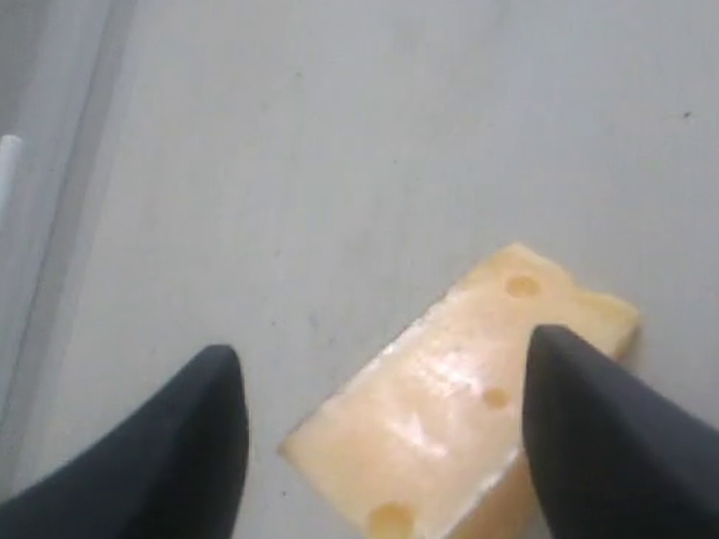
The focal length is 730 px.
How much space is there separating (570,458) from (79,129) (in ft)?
0.71

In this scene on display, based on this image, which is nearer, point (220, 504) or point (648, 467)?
point (648, 467)

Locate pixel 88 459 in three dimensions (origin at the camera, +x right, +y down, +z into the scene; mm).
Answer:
(-31, 22, 86)

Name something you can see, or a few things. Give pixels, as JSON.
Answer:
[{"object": "yellow sponge", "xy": [460, 397]}]

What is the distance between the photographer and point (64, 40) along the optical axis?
0.828 feet

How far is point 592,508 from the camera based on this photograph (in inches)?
3.31

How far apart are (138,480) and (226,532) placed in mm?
39

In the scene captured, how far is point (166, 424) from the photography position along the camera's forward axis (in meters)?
0.09

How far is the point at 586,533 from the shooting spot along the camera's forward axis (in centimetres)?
8.7

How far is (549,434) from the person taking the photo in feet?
0.32

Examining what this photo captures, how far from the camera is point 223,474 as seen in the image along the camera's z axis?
4.43 inches

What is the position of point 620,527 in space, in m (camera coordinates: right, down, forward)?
(0.027, 0.026, 0.076)

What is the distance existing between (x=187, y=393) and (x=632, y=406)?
0.196 feet

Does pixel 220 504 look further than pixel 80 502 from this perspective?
Yes

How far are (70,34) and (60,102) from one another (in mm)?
24

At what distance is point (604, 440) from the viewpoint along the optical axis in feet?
0.29

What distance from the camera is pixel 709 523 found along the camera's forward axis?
67 mm
